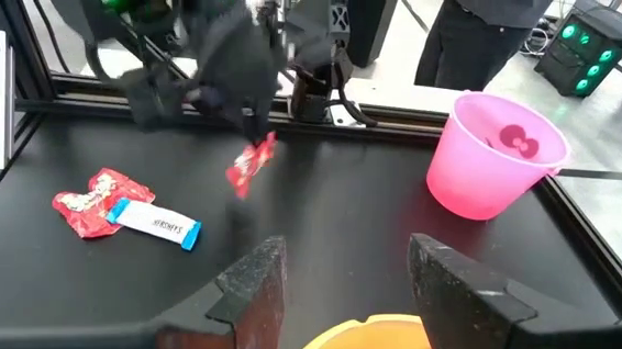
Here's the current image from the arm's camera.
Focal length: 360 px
Query: Compared with the spot now at the image centre, does the red candy packet near [85, 209] slip out of the picture later or earlier when the camera turns left?
Result: later
Query: To place a caption next to the red candy packet near [85, 209] inside the gap between the red candy packet near [85, 209] and the gripper, should it sit to the right or left of the red candy packet near [85, 209]?
Result: right
